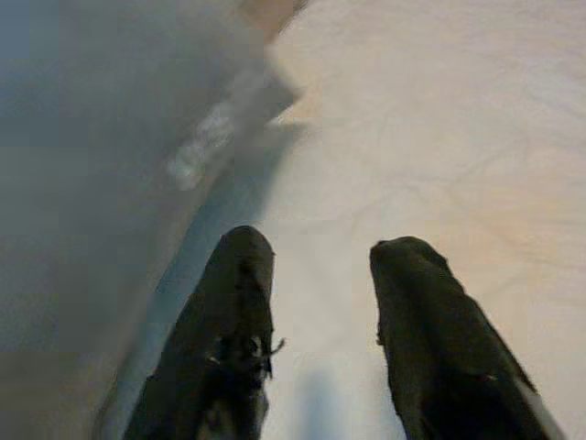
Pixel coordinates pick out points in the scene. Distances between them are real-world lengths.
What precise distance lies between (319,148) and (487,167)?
144mm

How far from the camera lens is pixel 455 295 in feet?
0.230

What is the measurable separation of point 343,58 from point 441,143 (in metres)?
0.221

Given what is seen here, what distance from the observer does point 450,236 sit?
249mm

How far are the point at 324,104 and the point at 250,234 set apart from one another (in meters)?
0.337

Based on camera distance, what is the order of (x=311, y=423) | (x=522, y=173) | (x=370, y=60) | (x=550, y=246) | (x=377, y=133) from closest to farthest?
1. (x=311, y=423)
2. (x=550, y=246)
3. (x=522, y=173)
4. (x=377, y=133)
5. (x=370, y=60)

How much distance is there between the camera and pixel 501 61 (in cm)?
39.1

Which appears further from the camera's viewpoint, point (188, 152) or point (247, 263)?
point (188, 152)

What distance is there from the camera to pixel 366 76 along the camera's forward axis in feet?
1.414

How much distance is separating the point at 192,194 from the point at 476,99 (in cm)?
28.1

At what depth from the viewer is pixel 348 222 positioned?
27.8 cm

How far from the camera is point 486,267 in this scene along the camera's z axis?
0.227 metres

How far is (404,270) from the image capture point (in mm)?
80

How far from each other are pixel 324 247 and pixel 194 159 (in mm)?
109

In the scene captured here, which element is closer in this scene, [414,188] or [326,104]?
[414,188]

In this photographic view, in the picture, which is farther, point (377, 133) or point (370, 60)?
point (370, 60)

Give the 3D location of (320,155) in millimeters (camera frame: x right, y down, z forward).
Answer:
(24, -57, 343)

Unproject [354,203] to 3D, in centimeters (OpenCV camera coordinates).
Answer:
(4.8, -1.0, 29.0)

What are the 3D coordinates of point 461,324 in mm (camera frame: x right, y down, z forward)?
(29, 19, 64)

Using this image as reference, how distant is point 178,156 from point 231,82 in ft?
0.291

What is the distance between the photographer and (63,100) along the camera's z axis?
0.183 meters

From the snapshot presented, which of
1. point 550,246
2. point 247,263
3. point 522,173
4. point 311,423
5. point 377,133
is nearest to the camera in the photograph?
point 247,263

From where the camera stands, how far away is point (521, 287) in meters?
0.213
